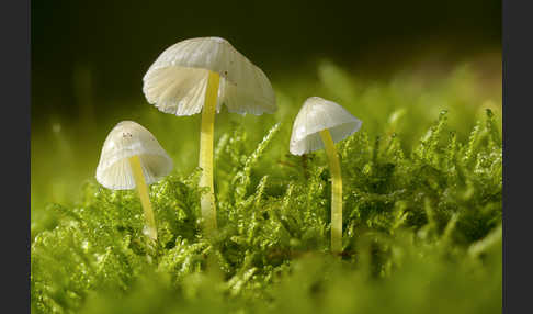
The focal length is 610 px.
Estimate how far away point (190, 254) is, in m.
0.094
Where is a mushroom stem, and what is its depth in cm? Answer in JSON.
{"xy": [208, 152], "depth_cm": 10.2}
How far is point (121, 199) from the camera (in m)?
0.114
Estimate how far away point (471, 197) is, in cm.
9.2
